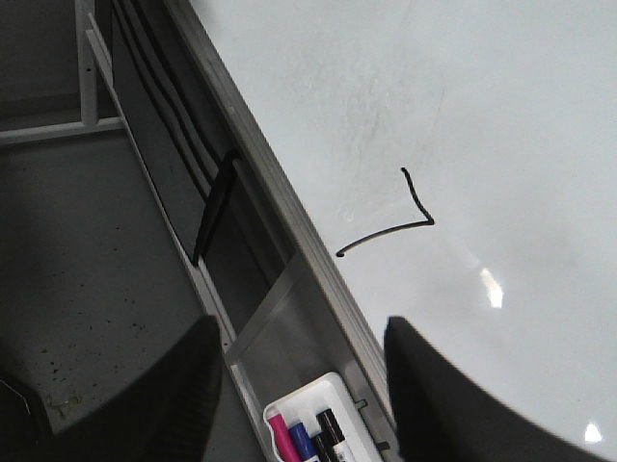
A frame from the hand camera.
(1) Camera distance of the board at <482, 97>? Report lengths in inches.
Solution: The depth is 12.6in.
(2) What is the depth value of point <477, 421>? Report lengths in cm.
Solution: Around 7.1cm.
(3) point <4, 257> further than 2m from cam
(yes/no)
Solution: No.
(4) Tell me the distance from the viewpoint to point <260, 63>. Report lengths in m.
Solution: Close to 0.402m.
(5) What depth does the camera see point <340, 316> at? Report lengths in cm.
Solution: Approximately 34.1cm.
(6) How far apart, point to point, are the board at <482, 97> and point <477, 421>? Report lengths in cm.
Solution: I get 28.9cm.
